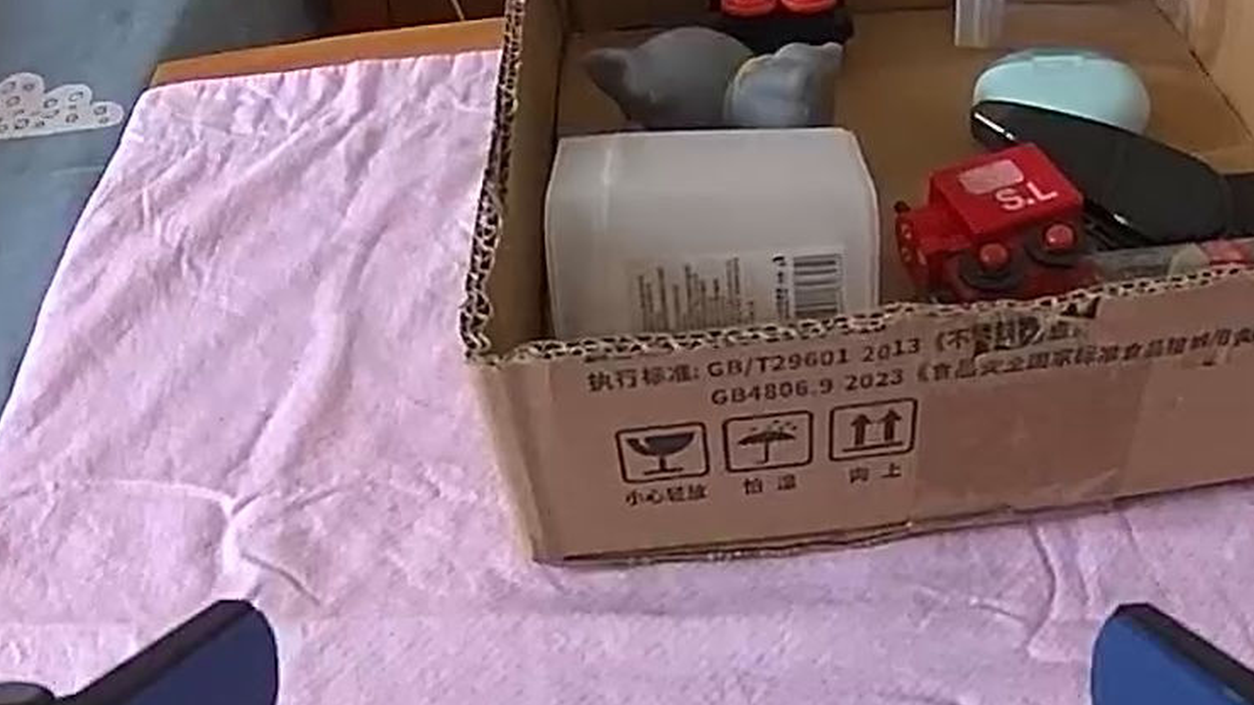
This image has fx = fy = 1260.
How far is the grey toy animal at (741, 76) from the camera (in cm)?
38.0
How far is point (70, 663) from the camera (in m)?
0.29
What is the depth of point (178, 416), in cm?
35.9
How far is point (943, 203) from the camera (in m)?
0.34
